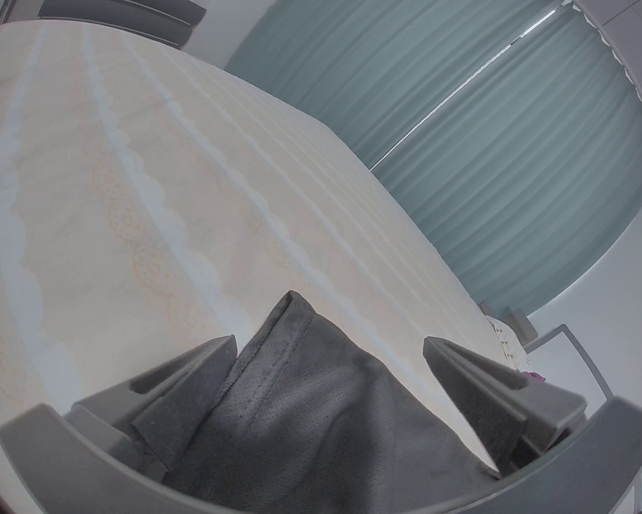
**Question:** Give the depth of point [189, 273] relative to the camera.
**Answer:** Around 0.092 meters.

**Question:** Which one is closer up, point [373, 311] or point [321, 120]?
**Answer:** Point [373, 311].

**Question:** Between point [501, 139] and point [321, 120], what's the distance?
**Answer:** Around 1.214 meters.

